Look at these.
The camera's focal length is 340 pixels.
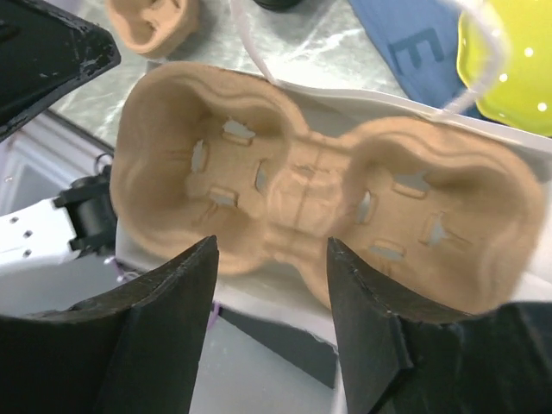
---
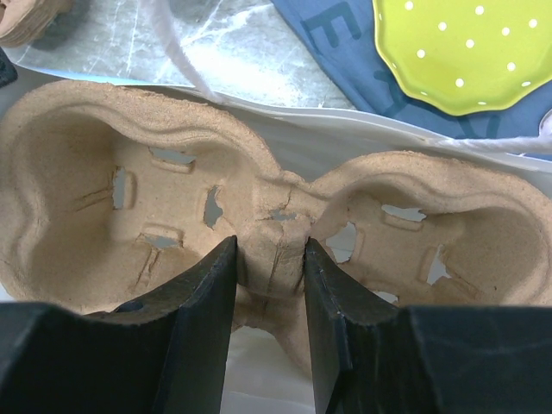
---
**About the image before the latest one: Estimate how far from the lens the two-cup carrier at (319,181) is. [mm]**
169

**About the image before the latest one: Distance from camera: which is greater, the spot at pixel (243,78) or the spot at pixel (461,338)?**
spot at pixel (243,78)

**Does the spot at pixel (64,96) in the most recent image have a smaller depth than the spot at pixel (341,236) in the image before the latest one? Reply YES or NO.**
YES.

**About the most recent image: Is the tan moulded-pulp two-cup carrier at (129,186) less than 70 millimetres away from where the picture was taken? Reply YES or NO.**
NO.

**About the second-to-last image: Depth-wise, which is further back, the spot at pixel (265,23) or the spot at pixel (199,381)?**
spot at pixel (199,381)

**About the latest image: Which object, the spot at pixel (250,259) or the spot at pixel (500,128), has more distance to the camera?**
spot at pixel (500,128)

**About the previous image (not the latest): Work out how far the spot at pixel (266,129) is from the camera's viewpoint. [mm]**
198

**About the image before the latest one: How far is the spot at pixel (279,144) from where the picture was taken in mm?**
205

